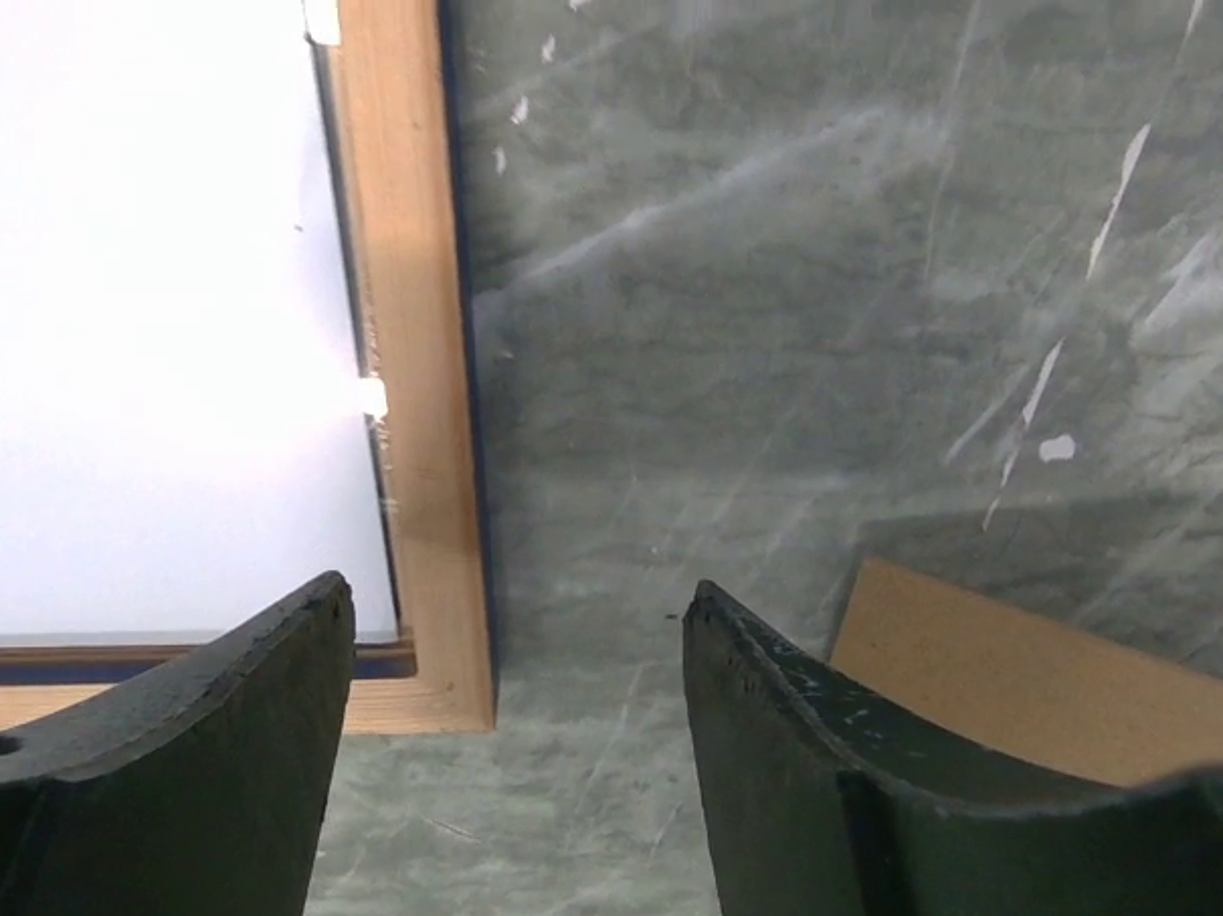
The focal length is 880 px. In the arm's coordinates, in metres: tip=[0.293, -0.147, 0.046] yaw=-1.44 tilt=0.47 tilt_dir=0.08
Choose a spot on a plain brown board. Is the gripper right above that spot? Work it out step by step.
Plain brown board: at (1100, 712)
Spot straight below the gripper: (520, 501)
Gap right in the image ≈ 0.106 m
Gap up in the image ≈ -0.023 m
Image right, in the arm's axes = (cos(yaw), sin(yaw)) = (cos(-1.44), sin(-1.44)) = (0.130, -0.991)
Image up, in the arm's axes = (-sin(yaw), cos(yaw)) = (0.991, 0.130)
Move = gap right * image right + gap up * image up = 0.106 * (0.130, -0.991) + (-0.023) * (0.991, 0.130) = (-0.009, -0.108) m
New position = tip + move = (0.293, -0.147) + (-0.009, -0.108) = (0.284, -0.255) m
Length of the move = sqrt((-0.009)^2 + (-0.108)^2) = 0.108 m
Lined up (within 0.02 m)? 0.108 >= 0.02, so no
